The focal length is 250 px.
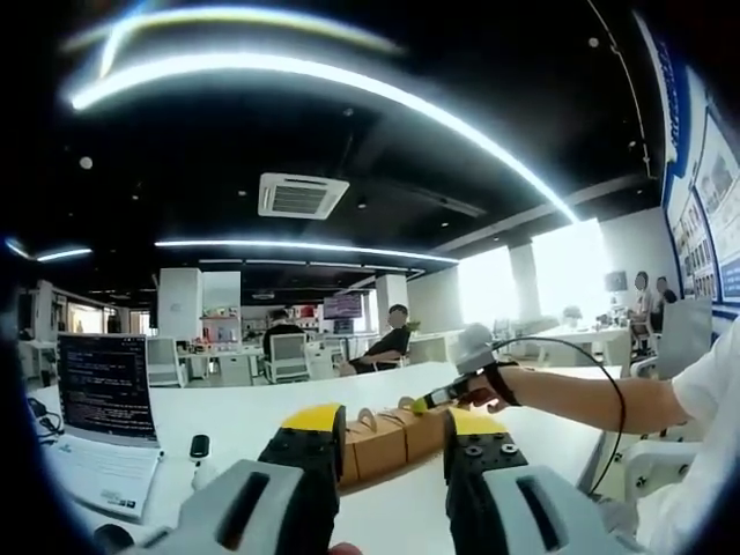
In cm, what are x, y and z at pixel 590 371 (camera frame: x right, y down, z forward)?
(76.7, 28.0, 65.8)

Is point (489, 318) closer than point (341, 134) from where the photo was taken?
No

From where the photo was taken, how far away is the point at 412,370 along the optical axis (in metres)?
1.291

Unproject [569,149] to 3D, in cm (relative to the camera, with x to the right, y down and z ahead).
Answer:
(221.3, -180.8, 193.7)

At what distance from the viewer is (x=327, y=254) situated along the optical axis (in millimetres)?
4996

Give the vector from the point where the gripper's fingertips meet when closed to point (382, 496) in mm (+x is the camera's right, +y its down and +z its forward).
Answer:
(-6, 246, 152)

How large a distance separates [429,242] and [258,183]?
139.45 inches

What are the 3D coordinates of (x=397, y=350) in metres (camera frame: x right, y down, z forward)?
(0.096, 0.552, 2.508)

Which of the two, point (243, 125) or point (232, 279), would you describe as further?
point (232, 279)

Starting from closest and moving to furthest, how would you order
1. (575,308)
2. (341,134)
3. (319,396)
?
(319,396)
(341,134)
(575,308)

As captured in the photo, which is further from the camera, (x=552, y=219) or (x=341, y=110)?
(x=552, y=219)

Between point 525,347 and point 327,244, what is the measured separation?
4122 millimetres

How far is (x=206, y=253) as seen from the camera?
381.5 centimetres

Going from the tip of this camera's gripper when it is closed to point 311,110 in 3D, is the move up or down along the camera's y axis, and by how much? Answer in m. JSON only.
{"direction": "up", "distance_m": 1.646}

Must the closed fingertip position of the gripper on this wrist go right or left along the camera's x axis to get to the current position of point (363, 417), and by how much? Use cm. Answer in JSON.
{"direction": "left", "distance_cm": 4.2}

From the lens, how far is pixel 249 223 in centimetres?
314.9

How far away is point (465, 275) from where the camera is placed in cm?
548.5

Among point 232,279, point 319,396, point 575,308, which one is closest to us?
point 319,396

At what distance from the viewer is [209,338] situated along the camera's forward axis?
9.735ft

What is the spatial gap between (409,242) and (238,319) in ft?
11.481

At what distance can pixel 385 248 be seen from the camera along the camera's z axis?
4.955 meters

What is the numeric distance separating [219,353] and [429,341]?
3644 millimetres

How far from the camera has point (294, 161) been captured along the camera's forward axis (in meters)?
2.140

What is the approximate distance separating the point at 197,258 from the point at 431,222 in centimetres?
476.9

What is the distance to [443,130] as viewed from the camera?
6.428 ft

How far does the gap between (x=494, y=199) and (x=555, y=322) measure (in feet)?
8.067

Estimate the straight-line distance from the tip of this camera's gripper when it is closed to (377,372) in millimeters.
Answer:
1237
